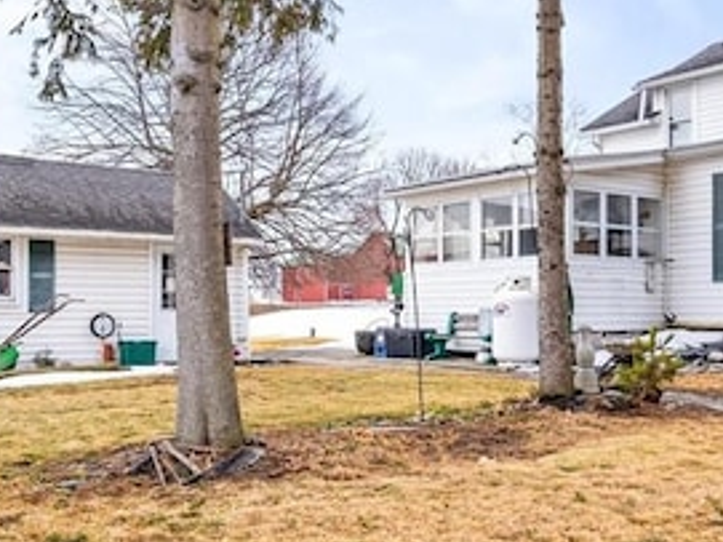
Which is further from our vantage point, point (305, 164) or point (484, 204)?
point (305, 164)

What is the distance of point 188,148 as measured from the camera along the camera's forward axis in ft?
19.7

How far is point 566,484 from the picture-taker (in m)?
5.18

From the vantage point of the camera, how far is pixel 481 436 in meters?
6.91

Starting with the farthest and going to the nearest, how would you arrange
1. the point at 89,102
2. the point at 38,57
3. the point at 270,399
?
the point at 89,102, the point at 270,399, the point at 38,57

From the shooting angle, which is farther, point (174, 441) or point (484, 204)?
point (484, 204)

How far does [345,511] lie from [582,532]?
4.04 ft

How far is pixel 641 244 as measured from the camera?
1599 cm

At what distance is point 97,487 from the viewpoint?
5417 mm

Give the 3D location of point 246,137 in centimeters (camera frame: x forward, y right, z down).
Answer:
(2683, -324, -381)

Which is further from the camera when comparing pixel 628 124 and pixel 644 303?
pixel 628 124

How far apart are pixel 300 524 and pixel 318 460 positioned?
152 cm

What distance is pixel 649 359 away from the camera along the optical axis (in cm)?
845

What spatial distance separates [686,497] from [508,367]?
898 centimetres

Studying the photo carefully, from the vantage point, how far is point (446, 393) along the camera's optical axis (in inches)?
390

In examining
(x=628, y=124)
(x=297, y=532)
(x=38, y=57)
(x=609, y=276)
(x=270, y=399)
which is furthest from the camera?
(x=628, y=124)

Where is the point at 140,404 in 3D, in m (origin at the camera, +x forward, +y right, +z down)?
(9.82, -2.32, 1.42)

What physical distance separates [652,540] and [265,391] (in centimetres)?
747

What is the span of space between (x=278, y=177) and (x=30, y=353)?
11.7m

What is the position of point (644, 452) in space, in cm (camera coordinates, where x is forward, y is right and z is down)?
(611, 195, 125)

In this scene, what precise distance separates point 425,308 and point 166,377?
591cm

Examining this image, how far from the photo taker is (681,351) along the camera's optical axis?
44.9 feet

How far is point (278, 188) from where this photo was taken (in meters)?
27.1
